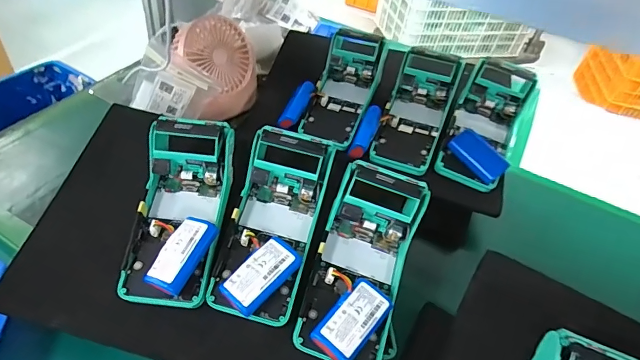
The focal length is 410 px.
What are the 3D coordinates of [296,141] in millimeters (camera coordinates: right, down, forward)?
(-23, -36, 376)

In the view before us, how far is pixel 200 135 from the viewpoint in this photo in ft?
1.212

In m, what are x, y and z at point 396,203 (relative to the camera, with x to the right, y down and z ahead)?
(0.074, 0.023, 0.407)

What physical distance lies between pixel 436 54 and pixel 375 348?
1.275 ft

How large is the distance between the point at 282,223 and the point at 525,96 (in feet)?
1.191

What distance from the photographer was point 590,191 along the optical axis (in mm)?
660

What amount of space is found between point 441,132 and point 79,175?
1.422ft

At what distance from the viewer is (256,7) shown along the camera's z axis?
2.647 feet

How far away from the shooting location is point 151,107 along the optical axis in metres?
0.524

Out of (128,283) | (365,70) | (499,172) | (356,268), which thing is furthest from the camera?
(365,70)

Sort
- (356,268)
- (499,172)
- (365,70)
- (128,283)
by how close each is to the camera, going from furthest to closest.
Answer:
(365,70) > (499,172) > (356,268) > (128,283)

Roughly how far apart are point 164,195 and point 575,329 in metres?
0.369

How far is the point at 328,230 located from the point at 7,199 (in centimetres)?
41.1

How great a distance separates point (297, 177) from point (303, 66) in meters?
0.363

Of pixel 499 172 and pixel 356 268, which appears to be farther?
pixel 499 172

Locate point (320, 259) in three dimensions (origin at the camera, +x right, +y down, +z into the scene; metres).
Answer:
(0.000, 0.073, 0.372)

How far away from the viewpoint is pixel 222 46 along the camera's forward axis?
0.584 meters

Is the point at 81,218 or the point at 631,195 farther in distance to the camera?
the point at 631,195

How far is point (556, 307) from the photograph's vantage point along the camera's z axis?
33.3 centimetres

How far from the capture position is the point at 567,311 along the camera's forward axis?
331 millimetres

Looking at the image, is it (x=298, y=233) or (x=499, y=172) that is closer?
(x=298, y=233)

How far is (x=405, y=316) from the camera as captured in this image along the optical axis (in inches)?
17.22

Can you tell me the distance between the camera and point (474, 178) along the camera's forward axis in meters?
0.511
